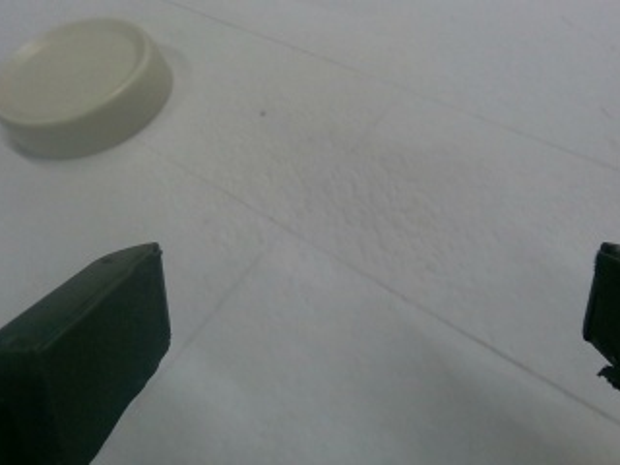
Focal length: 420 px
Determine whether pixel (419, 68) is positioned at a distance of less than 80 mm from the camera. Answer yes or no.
No
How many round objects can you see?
Just one.
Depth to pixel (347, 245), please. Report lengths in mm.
164 mm
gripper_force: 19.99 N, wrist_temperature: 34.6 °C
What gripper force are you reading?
19.99 N
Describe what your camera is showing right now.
A pale, round, lid-like disc sits at the upper left of a white surface marked with faint lines, with your dark gripper fingers at the left and right edges.
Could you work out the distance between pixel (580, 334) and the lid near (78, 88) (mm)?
237 mm
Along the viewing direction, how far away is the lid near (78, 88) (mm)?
207 mm
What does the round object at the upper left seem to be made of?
It looks like it is made of plastic.
